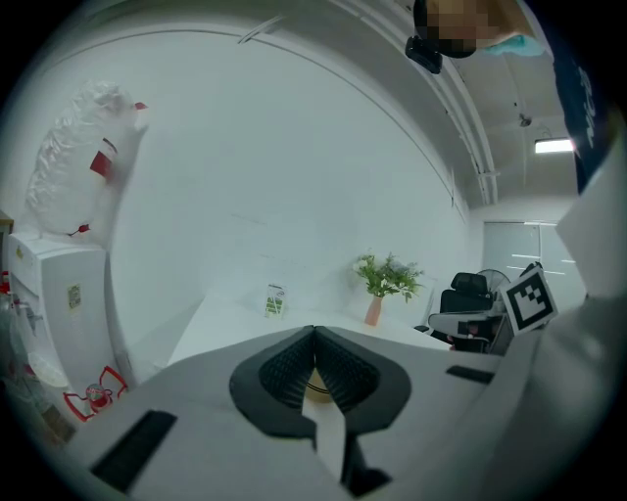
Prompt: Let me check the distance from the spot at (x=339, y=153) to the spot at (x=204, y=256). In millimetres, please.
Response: Around 732 mm.

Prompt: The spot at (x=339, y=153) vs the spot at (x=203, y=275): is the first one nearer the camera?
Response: No.

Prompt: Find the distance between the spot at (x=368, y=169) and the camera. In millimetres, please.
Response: Around 723 mm.

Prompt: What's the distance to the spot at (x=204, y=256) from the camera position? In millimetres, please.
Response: Around 435 mm.

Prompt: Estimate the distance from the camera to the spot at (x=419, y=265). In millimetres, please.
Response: Around 1028 mm.

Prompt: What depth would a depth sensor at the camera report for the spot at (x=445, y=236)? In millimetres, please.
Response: Around 1290 mm.

